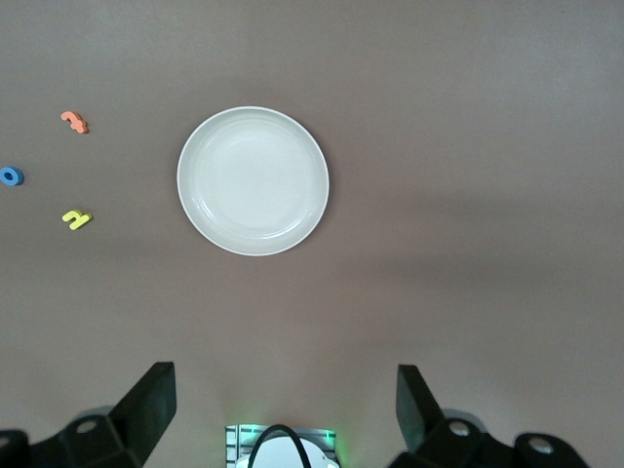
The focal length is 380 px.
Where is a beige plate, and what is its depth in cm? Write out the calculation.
Position in the image: (253, 181)
Opposite edges: (176, 181), (329, 181)
Size in pixels = 329 - 176 = 153 px
Actual size ~ 19.9 cm
Distance = focal length * actual size / size in pixels = 380 * 19.9 / 153 = 49.4 cm
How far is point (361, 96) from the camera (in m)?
0.479
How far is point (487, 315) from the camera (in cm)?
58.8
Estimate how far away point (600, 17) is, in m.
0.449
